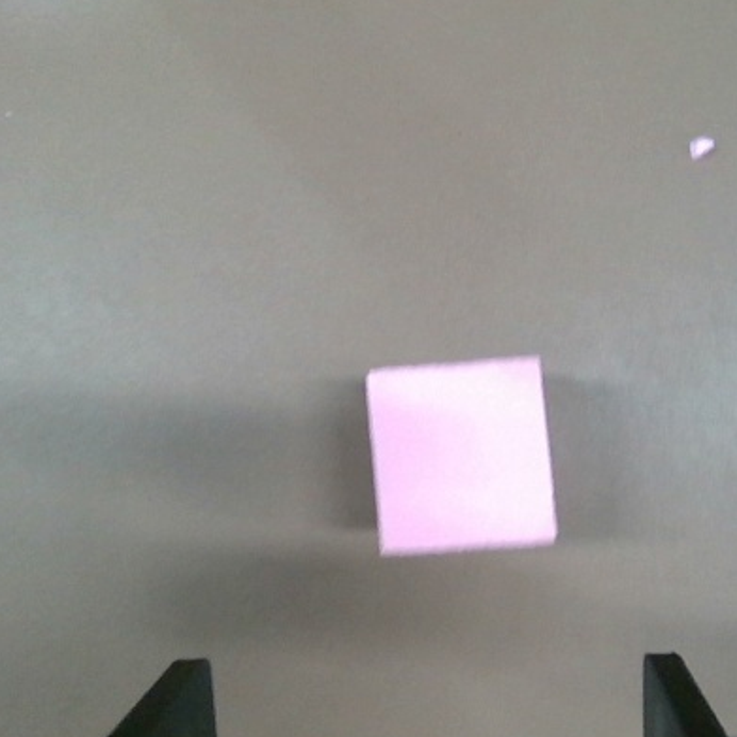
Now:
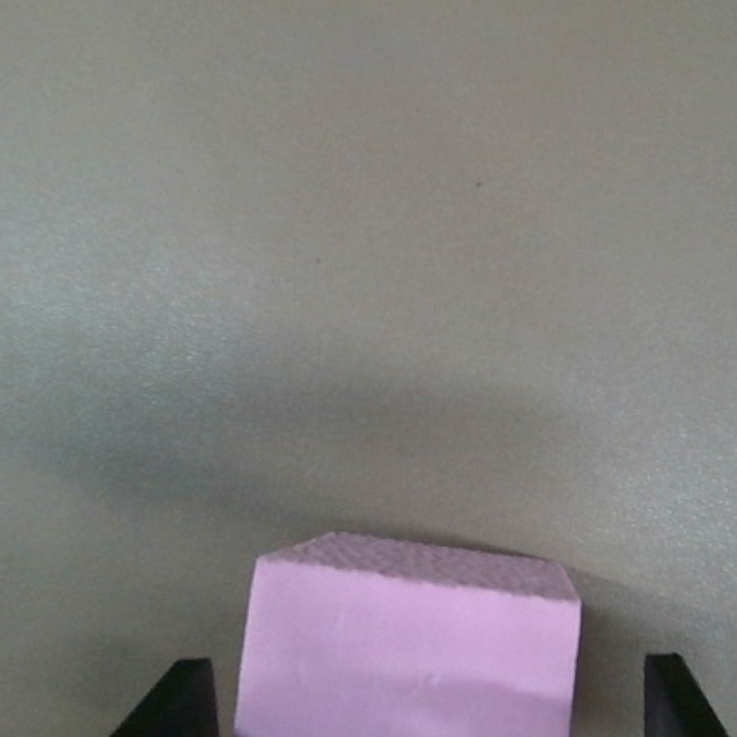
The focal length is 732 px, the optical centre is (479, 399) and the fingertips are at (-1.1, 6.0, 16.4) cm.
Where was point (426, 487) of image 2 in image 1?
[456, 324]
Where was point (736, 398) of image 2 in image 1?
[639, 236]
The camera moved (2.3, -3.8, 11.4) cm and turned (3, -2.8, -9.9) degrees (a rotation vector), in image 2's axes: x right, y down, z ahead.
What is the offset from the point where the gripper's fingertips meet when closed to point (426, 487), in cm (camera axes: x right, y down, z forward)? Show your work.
Same point in image 1: (456, 324)
Lens distortion: small
With the camera's turn undone = (456, 324) rotated by (-3, 2.8, 9.9) degrees = (502, 363)
Shift in y = 363 - 487 = -124 px
Pixels from centre = 363 - 399 = -36 px
Depth = (focal length * move down - pixels from centre * move ahead) / shift = (732 * (-3.8) - (-36) * 11.4) / (-124) = (-2781.6 - (-410.4)) / (-124) = -2371.2 / (-124) = 19.1 cm
Right of the camera = (x - centre x) * depth / focal length = (426 - 479) * 19.1 / 732 = -1.4 cm
Down from the camera = (y - centre y) * depth / focal length = (487 - 399) * 19.1 / 732 = 2.3 cm
Offset = (right, down, depth) - fingertips = (-1.4, 2.3, 19.1) - (-1.1, 6.0, 16.4) = (-0.3, -3.7, 2.7) cm
Between the fingers? no
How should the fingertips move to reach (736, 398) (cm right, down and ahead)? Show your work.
Same point in image 1: (639, 236)
Lens distortion: small
With the camera's turn undone = (639, 236) rotated by (-3, 2.8, 9.9) degrees = (698, 307)
Shift in y = 307 - 398 = -91 px
Pixels from centre = 307 - 399 = -92 px
Depth = (focal length * move down - pixels from centre * move ahead) / shift = (732 * (-3.8) - (-92) * 11.4) / (-91) = (-2781.6 - (-1048.8)) / (-91) = -1732.8 / (-91) = 19.0 cm
Right of the camera = (x - centre x) * depth / focal length = (736 - 479) * 19.0 / 732 = 6.7 cm
Down from the camera = (y - centre y) * depth / focal length = (398 - 399) * 19.0 / 732 = 0.0 cm
Offset = (right, down, depth) - fingertips = (6.7, 0.0, 19.0) - (-1.1, 6.0, 16.4) = (7.8, -6.0, 2.6) cm
Between the fingers? no
